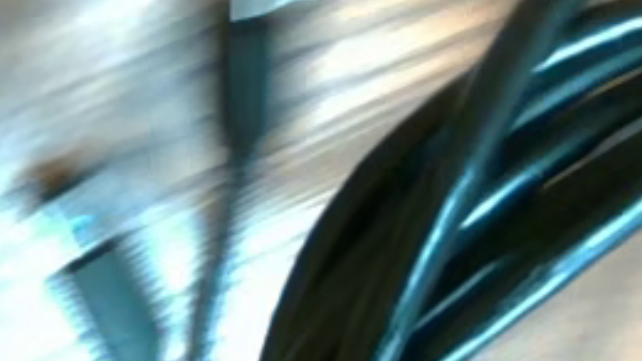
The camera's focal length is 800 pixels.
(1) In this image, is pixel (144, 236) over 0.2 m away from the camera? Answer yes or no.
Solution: No
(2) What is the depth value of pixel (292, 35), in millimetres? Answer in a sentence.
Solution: The z-distance from the camera to pixel (292, 35) is 140 mm.
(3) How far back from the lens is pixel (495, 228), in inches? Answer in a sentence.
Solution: Pixel (495, 228) appears at a camera distance of 3.7 in.
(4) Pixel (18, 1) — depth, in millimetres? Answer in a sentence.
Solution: Measured from the camera, pixel (18, 1) is 120 mm away.
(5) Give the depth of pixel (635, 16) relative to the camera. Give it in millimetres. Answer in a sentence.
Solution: Pixel (635, 16) appears at a camera distance of 98 mm.
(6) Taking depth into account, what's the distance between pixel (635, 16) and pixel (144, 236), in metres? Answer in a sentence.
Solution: Pixel (635, 16) and pixel (144, 236) are 0.091 m apart.
